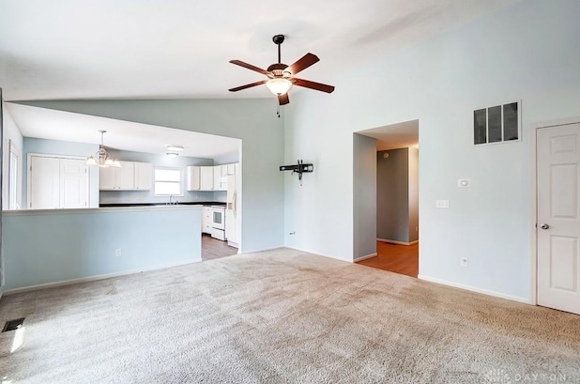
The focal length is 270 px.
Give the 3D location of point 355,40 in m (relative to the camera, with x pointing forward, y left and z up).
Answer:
(3.77, -0.91, 2.11)

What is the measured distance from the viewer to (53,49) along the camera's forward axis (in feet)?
7.93

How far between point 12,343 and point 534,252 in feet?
17.6

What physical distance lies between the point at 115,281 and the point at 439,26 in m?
5.79

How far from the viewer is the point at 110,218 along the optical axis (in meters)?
4.10

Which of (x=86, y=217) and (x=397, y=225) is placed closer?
(x=86, y=217)

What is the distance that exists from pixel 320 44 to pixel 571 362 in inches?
162

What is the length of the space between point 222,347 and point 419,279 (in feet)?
10.2

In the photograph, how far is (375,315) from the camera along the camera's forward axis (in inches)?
112

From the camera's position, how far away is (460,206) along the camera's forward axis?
3.73 meters

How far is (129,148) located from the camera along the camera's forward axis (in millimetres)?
6999

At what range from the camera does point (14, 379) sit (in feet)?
5.96

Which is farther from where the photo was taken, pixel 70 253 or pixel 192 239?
pixel 192 239

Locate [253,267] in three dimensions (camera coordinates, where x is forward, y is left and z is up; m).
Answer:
(4.63, 0.63, -1.31)

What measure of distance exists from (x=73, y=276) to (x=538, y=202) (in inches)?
241

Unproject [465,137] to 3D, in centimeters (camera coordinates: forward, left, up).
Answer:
(367, -238, 74)

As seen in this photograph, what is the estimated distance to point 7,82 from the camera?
112 inches

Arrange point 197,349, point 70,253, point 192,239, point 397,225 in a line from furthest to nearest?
point 397,225, point 192,239, point 70,253, point 197,349

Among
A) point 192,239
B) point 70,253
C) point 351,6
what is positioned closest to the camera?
point 351,6

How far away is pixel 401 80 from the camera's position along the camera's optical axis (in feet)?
14.1

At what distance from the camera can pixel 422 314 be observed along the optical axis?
113 inches

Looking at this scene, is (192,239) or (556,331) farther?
(192,239)

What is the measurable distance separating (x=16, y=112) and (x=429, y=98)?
602 centimetres
